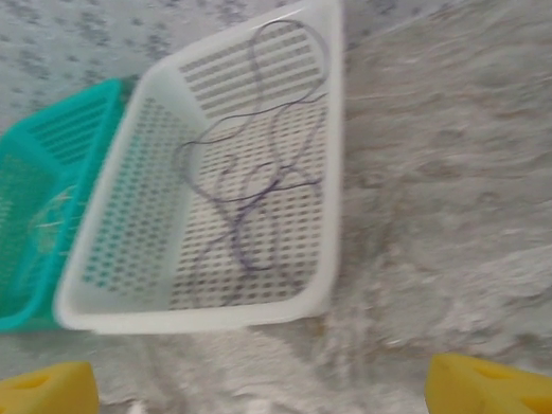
The distance between the lens and the spot at column 548, row 75 is 15.4 inches.
Along the camera's viewing axis, the spot at column 30, row 154 is 25.8 inches out.
The spot at column 88, row 202 and the spot at column 463, row 317 differ in depth, and the closer of them is the spot at column 463, row 317.
Looking through the camera, the spot at column 45, row 51 is about 21.8 inches away.
The nearer to the camera, of the spot at column 288, row 119 and the spot at column 452, row 254, is the spot at column 452, row 254.
The distance separating the spot at column 88, row 202 and the spot at column 288, row 119 is roughly 9.9 inches.
Straight-line distance, the spot at column 548, row 75 to the spot at column 452, row 254: 7.8 inches.
